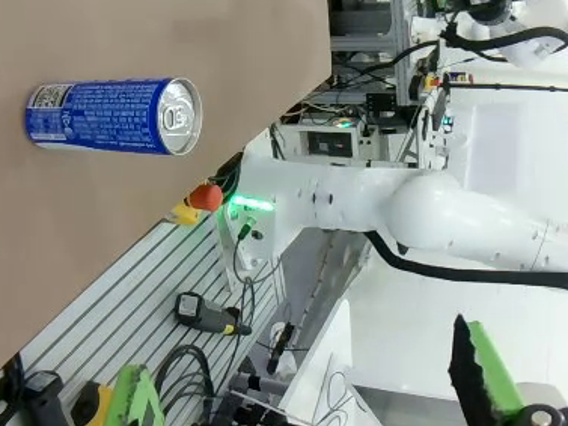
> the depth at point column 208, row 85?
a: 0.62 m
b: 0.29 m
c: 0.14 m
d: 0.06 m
a
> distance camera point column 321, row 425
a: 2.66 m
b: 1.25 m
b
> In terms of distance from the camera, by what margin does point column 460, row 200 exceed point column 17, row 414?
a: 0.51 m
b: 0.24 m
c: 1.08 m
b
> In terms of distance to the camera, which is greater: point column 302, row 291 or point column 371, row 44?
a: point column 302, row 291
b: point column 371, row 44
a
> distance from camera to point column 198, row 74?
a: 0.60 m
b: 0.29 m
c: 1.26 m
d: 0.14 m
a
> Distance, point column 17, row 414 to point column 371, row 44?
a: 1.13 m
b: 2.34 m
b
